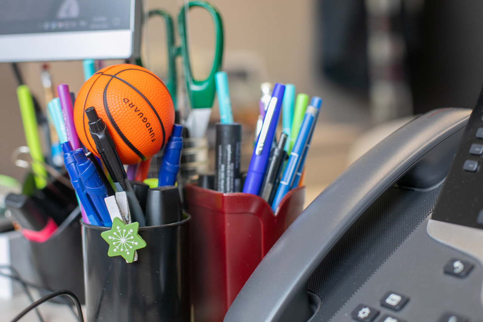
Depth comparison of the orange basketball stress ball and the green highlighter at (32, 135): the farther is the green highlighter.
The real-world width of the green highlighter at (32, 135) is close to 1.1 centimetres.
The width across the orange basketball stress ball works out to 5.9 centimetres.
